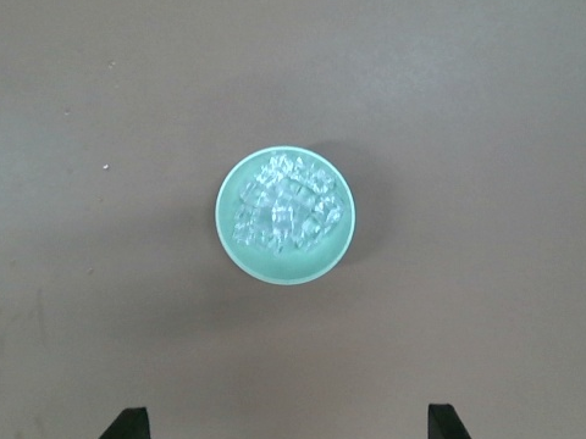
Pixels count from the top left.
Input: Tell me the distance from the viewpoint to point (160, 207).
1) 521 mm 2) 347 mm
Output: 1
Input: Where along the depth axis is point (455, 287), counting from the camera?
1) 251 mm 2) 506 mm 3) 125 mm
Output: 2
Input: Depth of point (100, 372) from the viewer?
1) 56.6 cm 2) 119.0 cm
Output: 1
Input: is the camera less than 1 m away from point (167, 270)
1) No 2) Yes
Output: 2
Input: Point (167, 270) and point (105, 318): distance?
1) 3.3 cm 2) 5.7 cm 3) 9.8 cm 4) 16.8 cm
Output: 3
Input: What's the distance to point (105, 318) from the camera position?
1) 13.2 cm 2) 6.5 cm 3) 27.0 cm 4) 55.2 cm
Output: 4
